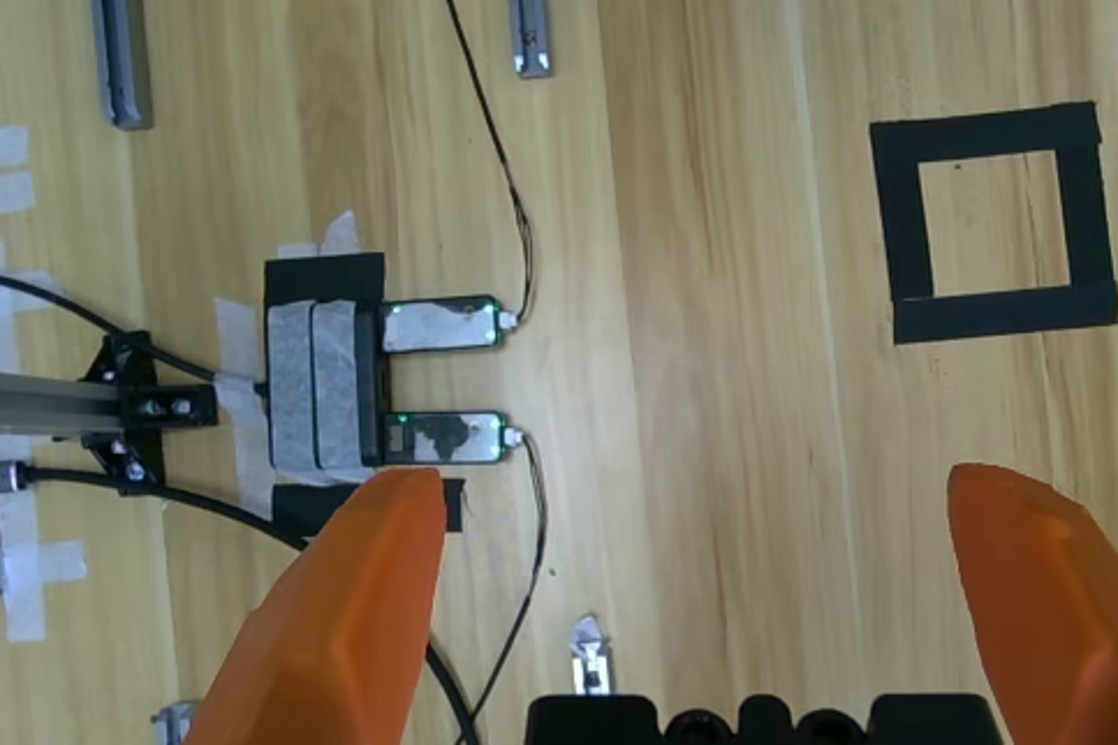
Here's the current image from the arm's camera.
How wide does the square at pixel (x=996, y=306) measure in millimeters? A rough figure will do. Number only.
Answer:
102
